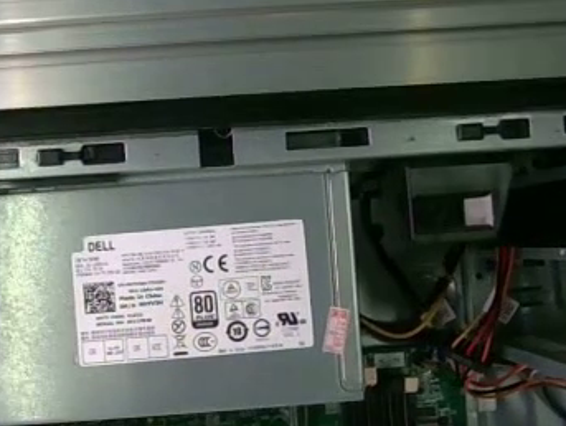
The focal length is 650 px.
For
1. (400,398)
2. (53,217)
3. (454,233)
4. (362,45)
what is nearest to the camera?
(53,217)

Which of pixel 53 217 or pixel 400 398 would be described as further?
pixel 400 398

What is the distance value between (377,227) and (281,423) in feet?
0.396

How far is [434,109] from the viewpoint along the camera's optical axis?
218 millimetres

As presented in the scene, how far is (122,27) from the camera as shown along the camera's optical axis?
372 millimetres

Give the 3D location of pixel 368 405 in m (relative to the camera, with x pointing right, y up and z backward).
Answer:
(0.045, -0.103, -0.359)

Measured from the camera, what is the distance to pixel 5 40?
360 mm

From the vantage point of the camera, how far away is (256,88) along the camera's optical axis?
0.383 meters

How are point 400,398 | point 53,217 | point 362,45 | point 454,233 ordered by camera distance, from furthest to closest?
point 362,45
point 400,398
point 454,233
point 53,217

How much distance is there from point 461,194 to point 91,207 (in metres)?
0.126

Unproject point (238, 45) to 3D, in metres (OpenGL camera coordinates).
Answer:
(-0.027, 0.098, -0.382)

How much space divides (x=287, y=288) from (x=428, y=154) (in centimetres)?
6.3

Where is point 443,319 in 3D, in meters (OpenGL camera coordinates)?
(0.085, -0.057, -0.366)

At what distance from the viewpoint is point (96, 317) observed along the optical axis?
0.682ft

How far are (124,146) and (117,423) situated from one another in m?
0.194

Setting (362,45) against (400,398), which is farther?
(362,45)

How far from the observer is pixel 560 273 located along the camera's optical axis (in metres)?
0.389

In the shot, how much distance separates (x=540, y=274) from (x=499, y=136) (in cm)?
18.7

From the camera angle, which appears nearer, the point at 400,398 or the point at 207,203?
the point at 207,203

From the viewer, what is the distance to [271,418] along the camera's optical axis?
0.349 m

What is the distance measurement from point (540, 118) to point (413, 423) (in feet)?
0.656

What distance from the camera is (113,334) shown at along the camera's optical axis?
20.8 cm

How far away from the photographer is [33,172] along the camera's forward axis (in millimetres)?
198
